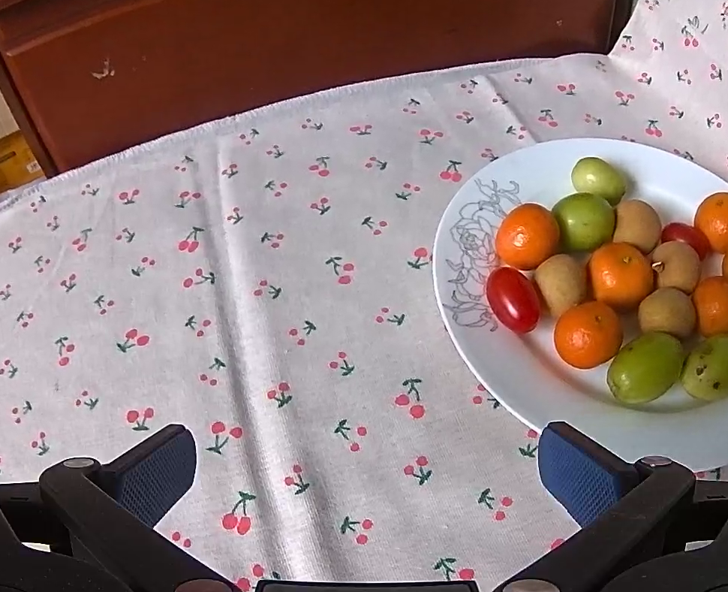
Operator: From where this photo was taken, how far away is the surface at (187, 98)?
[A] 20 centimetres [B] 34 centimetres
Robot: [B] 34 centimetres
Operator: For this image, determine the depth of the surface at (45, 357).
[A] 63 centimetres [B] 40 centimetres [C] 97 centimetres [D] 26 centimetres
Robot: [D] 26 centimetres
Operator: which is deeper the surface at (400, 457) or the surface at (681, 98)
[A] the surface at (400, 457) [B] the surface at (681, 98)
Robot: [B] the surface at (681, 98)
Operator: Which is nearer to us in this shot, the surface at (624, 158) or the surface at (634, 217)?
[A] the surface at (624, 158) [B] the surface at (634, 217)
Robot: [B] the surface at (634, 217)
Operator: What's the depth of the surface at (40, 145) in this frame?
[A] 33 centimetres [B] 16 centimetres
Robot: [A] 33 centimetres
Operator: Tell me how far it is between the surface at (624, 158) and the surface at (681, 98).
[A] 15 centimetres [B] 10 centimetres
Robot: [B] 10 centimetres
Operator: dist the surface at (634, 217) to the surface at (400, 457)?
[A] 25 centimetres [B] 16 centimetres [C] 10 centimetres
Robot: [B] 16 centimetres
